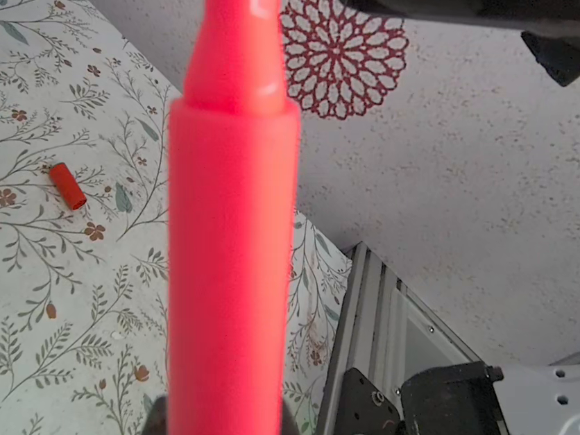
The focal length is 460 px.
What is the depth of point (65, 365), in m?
0.322
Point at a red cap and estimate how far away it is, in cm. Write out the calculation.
Position in the image: (66, 184)
Edges: (53, 165), (81, 208)
Span in the image = sqrt((81 - 53)^2 + (208 - 165)^2) = 51 px
True span: about 4.3 cm
Distance = focal length * true span / span in the image = 460 * 4.3 / 51 = 38.8 cm
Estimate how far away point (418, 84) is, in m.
0.566
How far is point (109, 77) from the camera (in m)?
0.550
